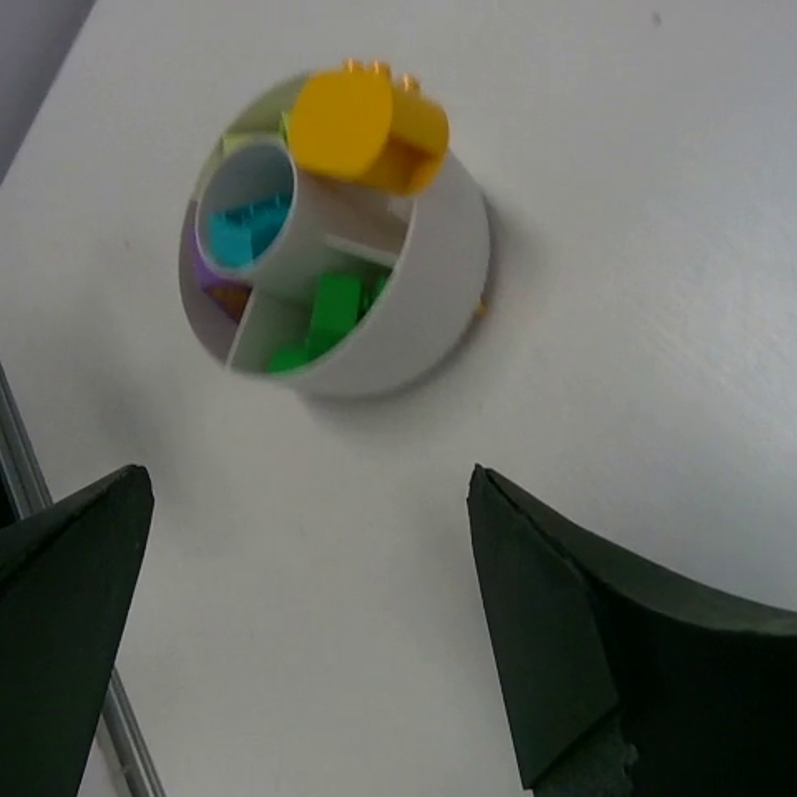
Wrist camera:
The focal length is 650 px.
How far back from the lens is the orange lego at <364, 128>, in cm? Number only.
23.7
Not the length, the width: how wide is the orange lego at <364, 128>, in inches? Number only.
1.7
